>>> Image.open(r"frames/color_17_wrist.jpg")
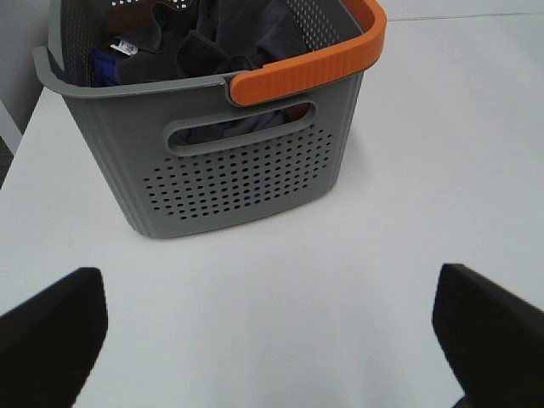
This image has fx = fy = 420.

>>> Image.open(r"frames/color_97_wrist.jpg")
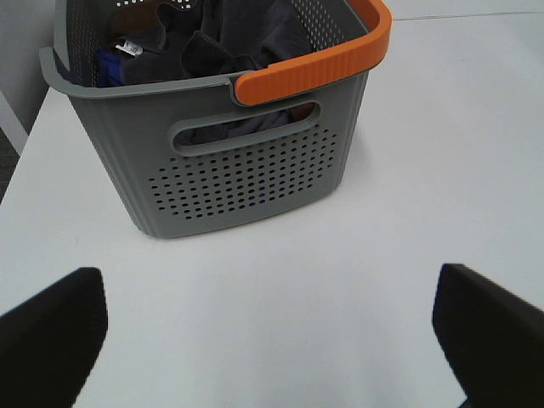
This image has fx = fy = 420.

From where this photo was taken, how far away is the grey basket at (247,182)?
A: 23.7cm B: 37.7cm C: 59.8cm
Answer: B
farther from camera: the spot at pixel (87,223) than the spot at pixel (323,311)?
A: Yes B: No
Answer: A
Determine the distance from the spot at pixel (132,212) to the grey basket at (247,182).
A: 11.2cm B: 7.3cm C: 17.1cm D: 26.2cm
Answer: A
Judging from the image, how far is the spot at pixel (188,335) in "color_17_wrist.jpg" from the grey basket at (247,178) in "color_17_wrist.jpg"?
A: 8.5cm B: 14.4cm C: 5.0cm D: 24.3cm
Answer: B
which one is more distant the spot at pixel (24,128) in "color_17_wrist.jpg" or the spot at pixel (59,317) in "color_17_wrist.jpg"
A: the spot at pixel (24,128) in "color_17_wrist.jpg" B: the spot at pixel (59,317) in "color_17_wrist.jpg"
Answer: A
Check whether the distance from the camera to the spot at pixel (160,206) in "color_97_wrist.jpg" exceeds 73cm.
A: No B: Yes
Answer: A
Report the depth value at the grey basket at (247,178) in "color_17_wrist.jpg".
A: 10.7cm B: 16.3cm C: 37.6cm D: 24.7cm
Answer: C
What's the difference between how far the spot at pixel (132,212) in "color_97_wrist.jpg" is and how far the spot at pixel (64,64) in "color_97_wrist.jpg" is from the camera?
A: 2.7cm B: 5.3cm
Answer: B
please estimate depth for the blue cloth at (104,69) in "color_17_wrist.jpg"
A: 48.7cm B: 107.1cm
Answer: A
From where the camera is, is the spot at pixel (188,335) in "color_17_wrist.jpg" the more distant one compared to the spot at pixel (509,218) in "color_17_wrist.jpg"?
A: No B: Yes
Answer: A
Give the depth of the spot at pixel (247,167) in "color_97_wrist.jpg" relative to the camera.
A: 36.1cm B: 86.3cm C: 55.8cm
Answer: A
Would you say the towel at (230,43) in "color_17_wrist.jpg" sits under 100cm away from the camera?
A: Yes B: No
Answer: A
